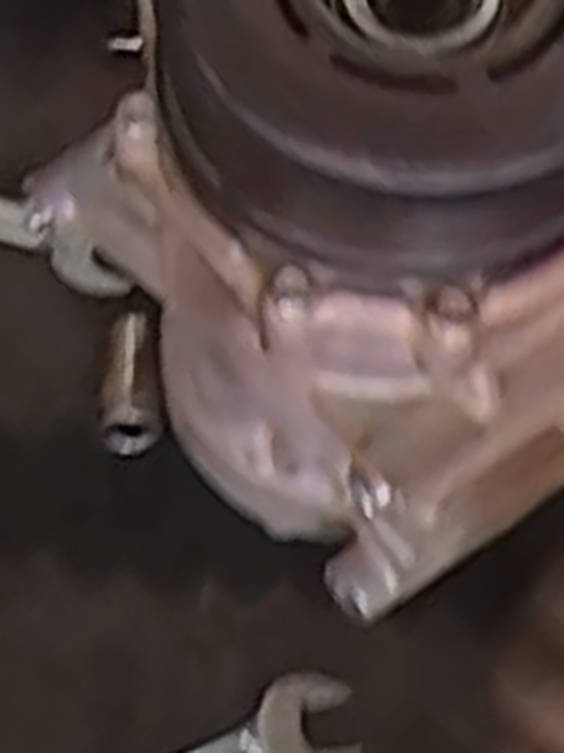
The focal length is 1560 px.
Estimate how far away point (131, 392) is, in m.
0.504
